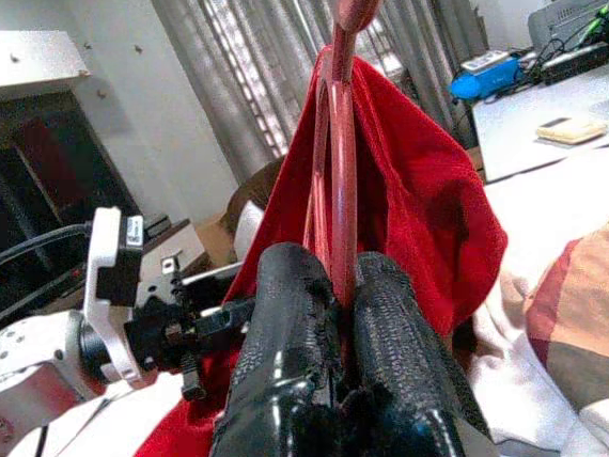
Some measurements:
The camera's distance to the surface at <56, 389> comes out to 0.27 metres.
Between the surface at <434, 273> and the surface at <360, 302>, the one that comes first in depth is the surface at <360, 302>.
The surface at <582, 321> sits 0.22 metres from the camera.
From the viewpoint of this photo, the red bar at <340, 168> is 0.08 metres away.
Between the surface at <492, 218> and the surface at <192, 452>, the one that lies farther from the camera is the surface at <192, 452>.
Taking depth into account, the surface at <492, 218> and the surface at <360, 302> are 0.17 metres apart.
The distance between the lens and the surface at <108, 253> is 0.23 metres.
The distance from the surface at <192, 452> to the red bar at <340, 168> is 0.24 metres.
